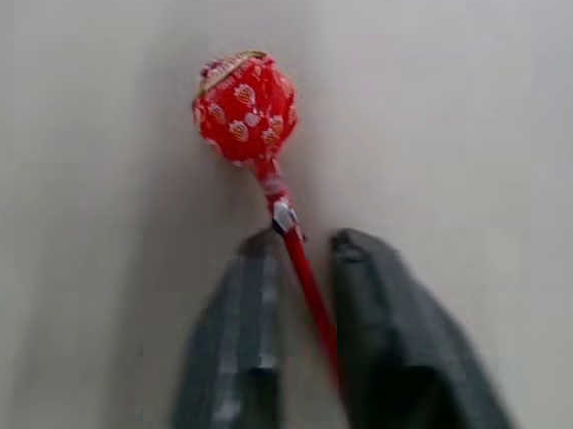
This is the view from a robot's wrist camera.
Question: Which is farther from the spot the photo was taken from, the spot at pixel <206, 340> or the spot at pixel <479, 257>?
Answer: The spot at pixel <479, 257>

Question: Find the red foil-wrapped lollipop and give the pixel. (Use none if it's out of view.)
Answer: <246, 105>

